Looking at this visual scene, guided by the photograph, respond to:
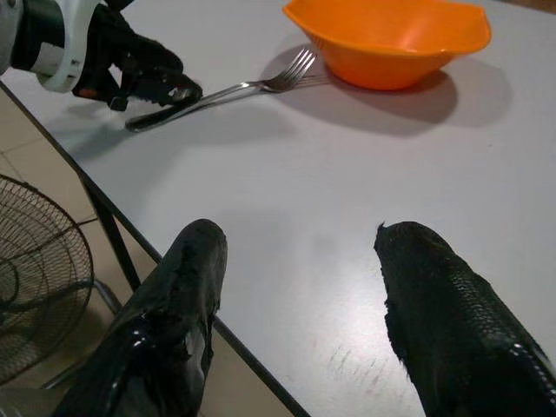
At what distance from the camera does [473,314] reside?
0.061m

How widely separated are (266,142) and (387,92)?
13.9cm

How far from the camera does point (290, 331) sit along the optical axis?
174 millimetres

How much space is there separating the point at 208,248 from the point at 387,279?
1.85 inches

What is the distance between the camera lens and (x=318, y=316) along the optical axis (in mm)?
178

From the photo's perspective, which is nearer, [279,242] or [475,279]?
[475,279]

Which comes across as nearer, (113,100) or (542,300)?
(542,300)

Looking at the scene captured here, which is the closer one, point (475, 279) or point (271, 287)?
point (475, 279)

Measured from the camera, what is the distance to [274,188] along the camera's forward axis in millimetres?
235

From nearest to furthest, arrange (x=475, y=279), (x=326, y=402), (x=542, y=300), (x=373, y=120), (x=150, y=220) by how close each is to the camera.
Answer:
(x=475, y=279) < (x=326, y=402) < (x=542, y=300) < (x=150, y=220) < (x=373, y=120)

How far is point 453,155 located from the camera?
0.265 meters

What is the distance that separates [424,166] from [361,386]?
162mm

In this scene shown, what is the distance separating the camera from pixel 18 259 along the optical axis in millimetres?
769

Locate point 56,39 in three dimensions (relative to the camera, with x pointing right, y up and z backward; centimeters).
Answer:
(-13.1, 9.9, -20.8)

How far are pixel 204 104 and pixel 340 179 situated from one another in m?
0.137

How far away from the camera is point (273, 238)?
211 mm

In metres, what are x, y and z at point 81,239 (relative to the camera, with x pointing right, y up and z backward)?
(-0.460, -0.078, -0.822)

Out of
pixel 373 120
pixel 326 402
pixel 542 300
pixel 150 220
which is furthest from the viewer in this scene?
pixel 373 120

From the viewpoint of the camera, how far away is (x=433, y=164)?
0.256 m

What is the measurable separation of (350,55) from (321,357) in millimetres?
227

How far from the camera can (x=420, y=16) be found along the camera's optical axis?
0.364 meters

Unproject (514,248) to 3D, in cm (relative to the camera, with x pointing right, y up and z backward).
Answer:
(13.8, -2.5, -20.5)
